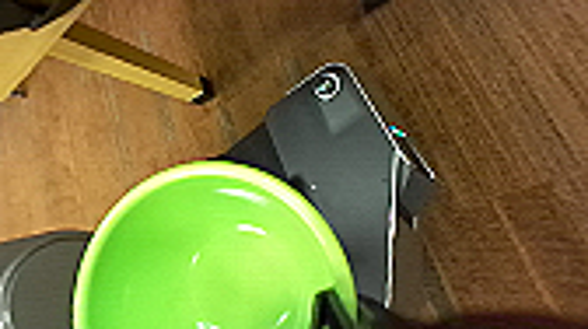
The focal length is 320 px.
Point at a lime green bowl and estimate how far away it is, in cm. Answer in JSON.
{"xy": [215, 253], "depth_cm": 18.5}
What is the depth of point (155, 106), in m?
1.35
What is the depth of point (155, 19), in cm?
139.1
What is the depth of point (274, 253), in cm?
17.8
